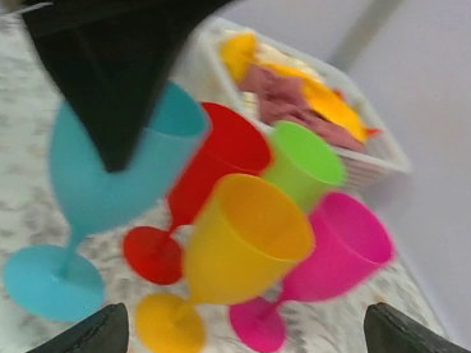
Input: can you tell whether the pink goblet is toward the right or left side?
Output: right
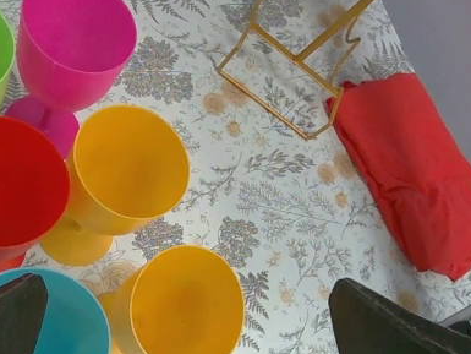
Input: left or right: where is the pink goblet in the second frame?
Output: left
